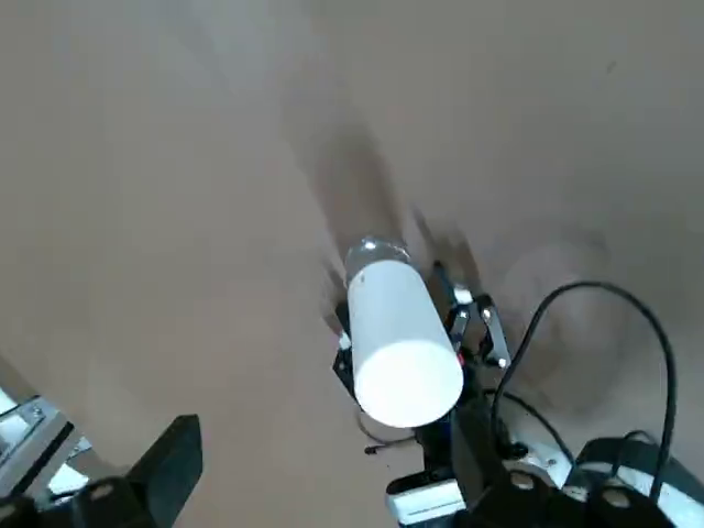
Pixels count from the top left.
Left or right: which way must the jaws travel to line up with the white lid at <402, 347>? right
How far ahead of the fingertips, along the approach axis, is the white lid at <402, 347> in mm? 67 mm
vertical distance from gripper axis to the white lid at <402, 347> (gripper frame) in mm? 5 mm up
